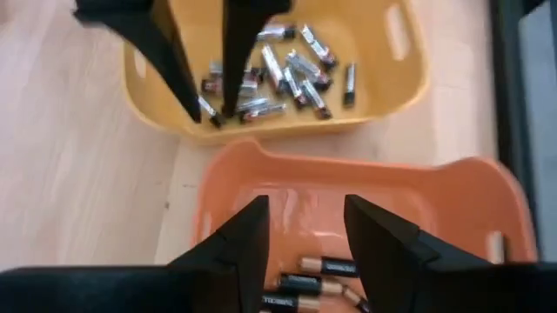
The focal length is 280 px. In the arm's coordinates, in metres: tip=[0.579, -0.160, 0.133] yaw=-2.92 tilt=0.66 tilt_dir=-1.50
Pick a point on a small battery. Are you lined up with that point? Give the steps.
Small battery: pixel (322, 50)
Going straight down, the gripper lands at: (276, 225)
Gap right in the image ≈ 0.039 m
Gap up in the image ≈ 0.152 m
Image right, in the arm's axes = (cos(yaw), sin(yaw)) = (cos(-2.92), sin(-2.92)) = (-0.976, -0.220)
Image up, in the arm's axes = (-sin(yaw), cos(yaw)) = (0.220, -0.976)
Move = gap right × image right + gap up × image up = 0.039 × (-0.976, -0.220) + 0.152 × (0.220, -0.976) = (-0.005, -0.157) m
New position = tip + move = (0.579, -0.160) + (-0.005, -0.157) = (0.574, -0.317) m
Distance to move = √((-0.005)² + (-0.157)²) = 0.157 m
Lined up (within 0.02 m)? 0.157 ≥ 0.02, so no
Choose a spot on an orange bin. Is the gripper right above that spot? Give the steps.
Orange bin: pixel (461, 198)
Going straight down, the gripper lands at: (276, 225)
Gap right in the image ≈ 0.132 m
Gap up in the image ≈ 0.016 m
Image right, in the arm's axes = (cos(yaw), sin(yaw)) = (cos(-2.92), sin(-2.92)) = (-0.976, -0.220)
Image up, in the arm's axes = (-sin(yaw), cos(yaw)) = (0.220, -0.976)
Move = gap right × image right + gap up × image up = 0.132 × (-0.976, -0.220) + 0.016 × (0.220, -0.976) = (-0.125, -0.045) m
New position = tip + move = (0.579, -0.160) + (-0.125, -0.045) = (0.454, -0.205) m
Distance to move = √((-0.125)² + (-0.045)²) = 0.133 m
Lined up (within 0.02 m)? 0.133 ≥ 0.02, so no
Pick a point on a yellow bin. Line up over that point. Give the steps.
Yellow bin: pixel (368, 31)
Going straight down, the gripper lands at: (276, 225)
Gap right in the image ≈ 0.078 m
Gap up in the image ≈ 0.164 m
Image right, in the arm's axes = (cos(yaw), sin(yaw)) = (cos(-2.92), sin(-2.92)) = (-0.976, -0.220)
Image up, in the arm's axes = (-sin(yaw), cos(yaw)) = (0.220, -0.976)
Move = gap right × image right + gap up × image up = 0.078 × (-0.976, -0.220) + 0.164 × (0.220, -0.976) = (-0.040, -0.177) m
New position = tip + move = (0.579, -0.160) + (-0.040, -0.177) = (0.539, -0.337) m
Distance to move = √((-0.040)² + (-0.177)²) = 0.181 m
Lined up before the move (within 0.02 m)? 0.181 ≥ 0.02, so no
